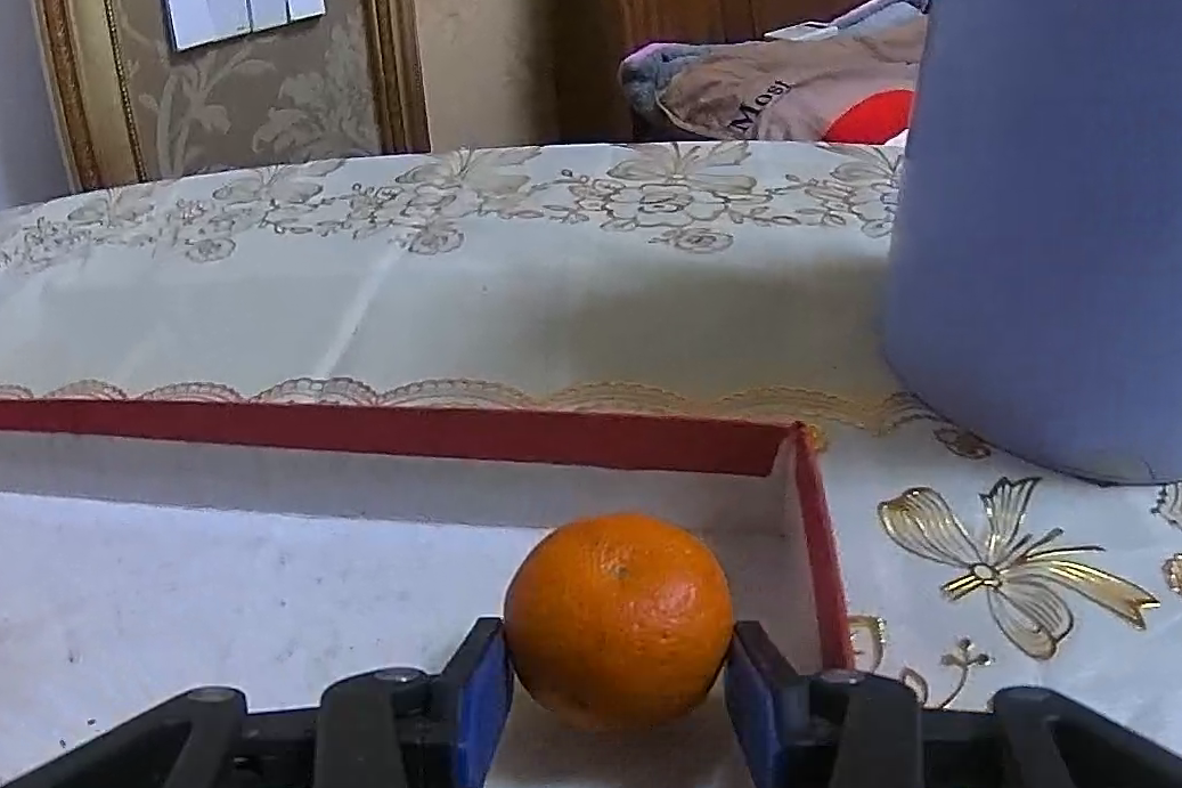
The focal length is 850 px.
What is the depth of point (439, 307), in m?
0.32
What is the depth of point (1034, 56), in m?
0.20
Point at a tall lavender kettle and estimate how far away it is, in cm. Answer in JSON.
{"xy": [1118, 200], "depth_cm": 19.6}
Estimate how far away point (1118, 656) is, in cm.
17.6
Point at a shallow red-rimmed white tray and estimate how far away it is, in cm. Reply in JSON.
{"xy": [143, 554], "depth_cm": 21.1}
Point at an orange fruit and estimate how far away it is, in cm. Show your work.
Position in the image: (618, 616)
Edge pixels: (507, 640), (731, 603)
Apparent size = √((731 − 507)² + (640 − 603)²) = 227 px
Real size ≈ 3.6 cm
Depth = focal length × real size / apparent size = 850 × 3.6 / 227 = 13.5 cm
